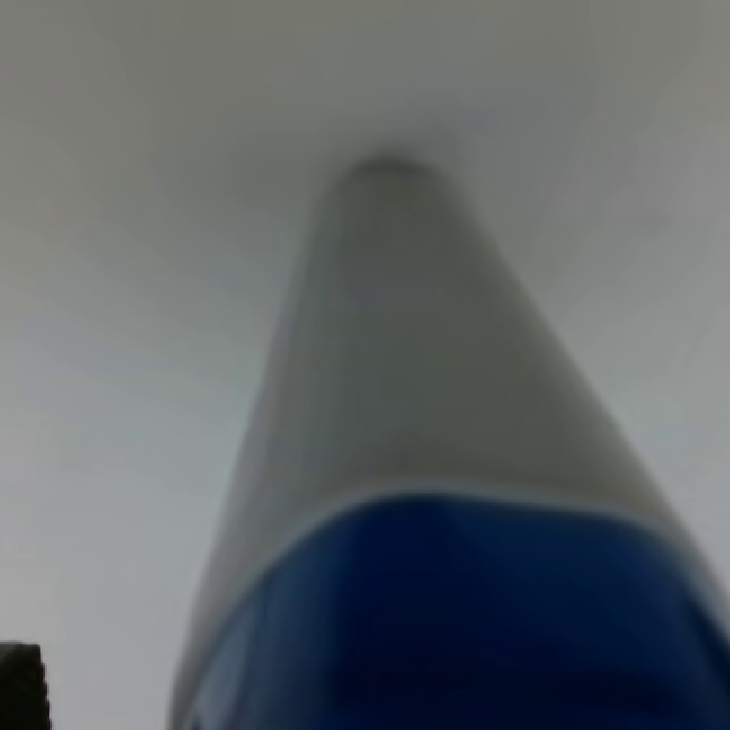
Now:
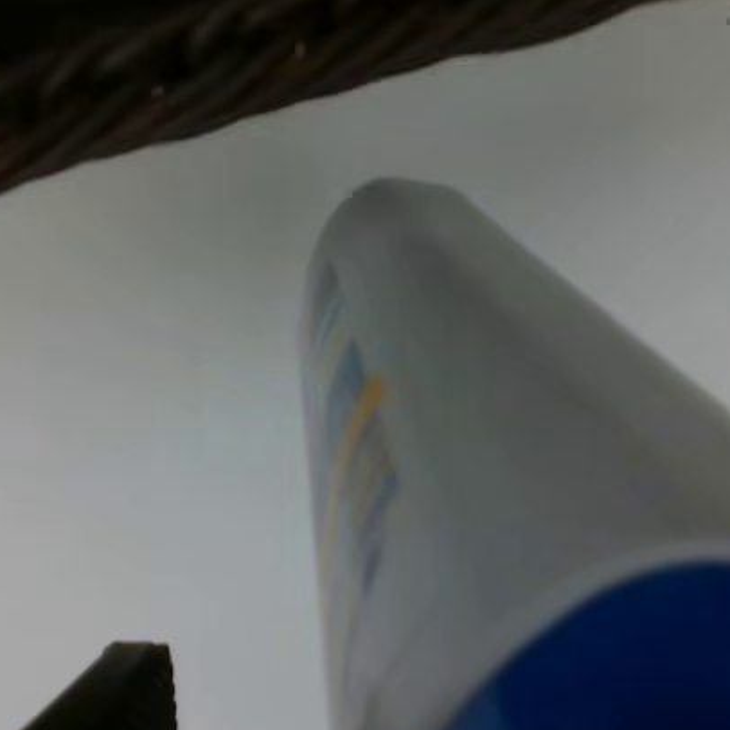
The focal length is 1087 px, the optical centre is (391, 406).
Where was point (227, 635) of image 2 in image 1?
[188, 572]
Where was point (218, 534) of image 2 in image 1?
[169, 453]
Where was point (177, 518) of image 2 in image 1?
[116, 435]
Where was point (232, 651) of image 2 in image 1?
[195, 590]
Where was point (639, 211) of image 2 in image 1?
[696, 18]
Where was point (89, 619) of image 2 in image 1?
[17, 558]
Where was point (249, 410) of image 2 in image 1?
[197, 299]
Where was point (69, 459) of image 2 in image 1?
out of view
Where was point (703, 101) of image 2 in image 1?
out of view
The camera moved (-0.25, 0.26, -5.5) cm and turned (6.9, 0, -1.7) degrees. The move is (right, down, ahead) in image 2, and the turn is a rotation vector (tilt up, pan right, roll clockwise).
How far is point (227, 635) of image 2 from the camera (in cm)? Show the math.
Same point in image 1: (188, 572)
Lens distortion: small
With the camera's turn undone = (188, 572) rotated by (-6.9, 0, 1.7) degrees = (176, 703)
Disparity in y = 703 - 635 = 68 px
Pixels from centre = 703 - 406 = 297 px
Depth = (focal length · move down - pixels from centre · move ahead) / disparity = (1087 · 0.26 - 297 · (-5.5)) / 68 = (282.62 - (-1633.5)) / 68 = 1916.12 / 68 = 28.2 cm
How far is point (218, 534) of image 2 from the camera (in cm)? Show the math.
Same point in image 1: (169, 453)
Lens distortion: small
With the camera's turn undone = (169, 453) rotated by (-6.9, 0, 1.7) degrees = (163, 579)
Disparity in x = 163 - 218 = -55 px
Pixels from centre = 163 - 391 = -228 px
Depth = (focal length · move right - pixels from centre · move ahead) / disparity = (1087 · (-0.25) - (-228) · (-5.5)) / (-55) = (-271.75 - 1254) / (-55) = -1525.75 / (-55) = 27.7 cm
